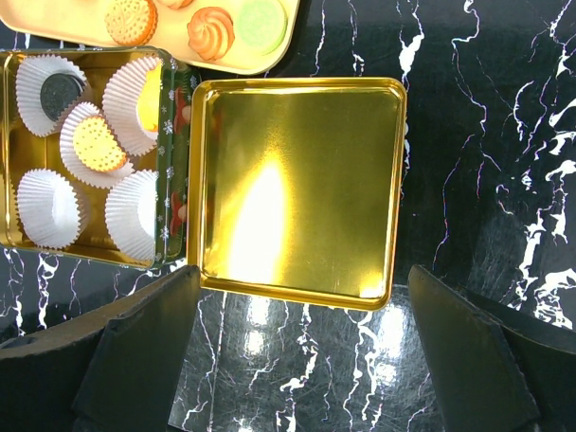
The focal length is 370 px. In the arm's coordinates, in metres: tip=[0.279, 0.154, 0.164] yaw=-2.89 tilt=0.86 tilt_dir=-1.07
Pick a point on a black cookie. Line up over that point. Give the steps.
Black cookie: at (62, 89)
Where the gripper would land: (358, 241)
Error right in the image ~ -0.265 m
Error up in the image ~ 0.137 m
Image right, in the arm's axes = (cos(yaw), sin(yaw)) = (cos(-2.89), sin(-2.89)) = (-0.969, -0.249)
Image up, in the arm's axes = (-sin(yaw), cos(yaw)) = (0.249, -0.969)
Move = error right * image right + error up * image up = -0.265 * (-0.969, -0.249) + 0.137 * (0.249, -0.969) = (0.291, -0.067) m
Goal = tip + move = (0.279, 0.154) + (0.291, -0.067) = (0.570, 0.087) m
Length of the move = sqrt(0.291**2 + (-0.067)**2) = 0.299 m
Lined up to begin with (within 0.02 m)? 0.299 >= 0.02, so no
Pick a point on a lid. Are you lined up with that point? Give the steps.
Lid: at (296, 158)
Where the gripper would land: (358, 241)
Error right in the image ~ -0.050 m
Error up in the image ~ 0.068 m
Image right, in the arm's axes = (cos(yaw), sin(yaw)) = (cos(-2.89), sin(-2.89)) = (-0.969, -0.249)
Image up, in the arm's axes = (-sin(yaw), cos(yaw)) = (0.249, -0.969)
Move = error right * image right + error up * image up = -0.050 * (-0.969, -0.249) + 0.068 * (0.249, -0.969) = (0.065, -0.053) m
Goal = tip + move = (0.279, 0.154) + (0.065, -0.053) = (0.344, 0.101) m
Length of the move = sqrt(0.065**2 + (-0.053)**2) = 0.084 m
Lined up (within 0.02 m)? 0.084 >= 0.02, so no
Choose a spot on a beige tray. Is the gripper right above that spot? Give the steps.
Beige tray: at (68, 18)
Where the gripper would land: (358, 241)
Error right in the image ~ -0.270 m
Error up in the image ~ 0.208 m
Image right, in the arm's axes = (cos(yaw), sin(yaw)) = (cos(-2.89), sin(-2.89)) = (-0.969, -0.249)
Image up, in the arm's axes = (-sin(yaw), cos(yaw)) = (0.249, -0.969)
Move = error right * image right + error up * image up = -0.270 * (-0.969, -0.249) + 0.208 * (0.249, -0.969) = (0.313, -0.134) m
Goal = tip + move = (0.279, 0.154) + (0.313, -0.134) = (0.592, 0.020) m
Length of the move = sqrt(0.313**2 + (-0.134)**2) = 0.340 m
Lined up (within 0.02 m)? 0.340 >= 0.02, so no
